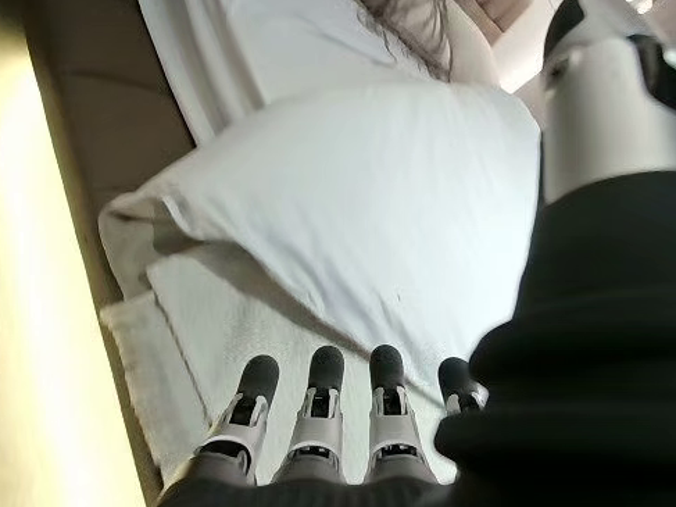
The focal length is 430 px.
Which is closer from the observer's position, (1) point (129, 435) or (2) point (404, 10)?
(1) point (129, 435)

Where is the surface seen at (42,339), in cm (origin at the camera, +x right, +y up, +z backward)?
(-42.6, -12.6, -64.0)

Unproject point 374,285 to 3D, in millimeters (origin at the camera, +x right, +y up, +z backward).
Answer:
(42, -36, -466)

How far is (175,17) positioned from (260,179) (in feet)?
1.467

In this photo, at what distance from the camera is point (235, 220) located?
0.465 m

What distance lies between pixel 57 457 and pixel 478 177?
778 millimetres

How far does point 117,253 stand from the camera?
1.716 ft

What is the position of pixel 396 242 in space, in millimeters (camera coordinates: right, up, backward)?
(73, 13, -514)

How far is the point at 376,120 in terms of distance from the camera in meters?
0.641

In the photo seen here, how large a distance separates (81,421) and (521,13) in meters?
2.408

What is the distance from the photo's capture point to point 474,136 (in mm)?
875

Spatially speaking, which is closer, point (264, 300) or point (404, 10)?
point (264, 300)

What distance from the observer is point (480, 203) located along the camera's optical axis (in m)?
0.719

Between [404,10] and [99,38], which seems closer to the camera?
[99,38]

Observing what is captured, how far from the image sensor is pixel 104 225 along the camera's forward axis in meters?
0.523

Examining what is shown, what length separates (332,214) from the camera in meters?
0.493

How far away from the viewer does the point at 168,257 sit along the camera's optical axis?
1.708 ft

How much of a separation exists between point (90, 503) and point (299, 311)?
37.5cm

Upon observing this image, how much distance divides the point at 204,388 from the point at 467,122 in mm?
726

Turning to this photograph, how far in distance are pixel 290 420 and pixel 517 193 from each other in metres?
0.653

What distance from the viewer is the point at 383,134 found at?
63.3cm

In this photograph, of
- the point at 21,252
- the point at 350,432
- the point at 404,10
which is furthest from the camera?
the point at 404,10

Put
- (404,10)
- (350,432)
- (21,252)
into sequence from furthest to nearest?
(404,10) > (21,252) > (350,432)
